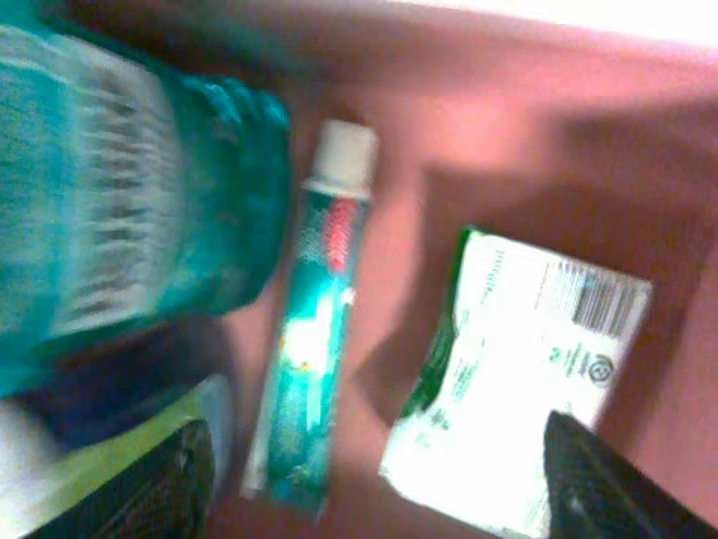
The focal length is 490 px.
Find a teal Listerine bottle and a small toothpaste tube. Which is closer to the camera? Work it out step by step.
Teal Listerine bottle: at (87, 165), depth ≈ 9.0 cm
Small toothpaste tube: at (286, 466), depth ≈ 18.7 cm
Depths: 9.0 < 18.7
Answer: teal Listerine bottle
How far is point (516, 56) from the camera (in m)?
0.105
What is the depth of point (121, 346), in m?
0.160
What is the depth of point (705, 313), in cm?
15.4
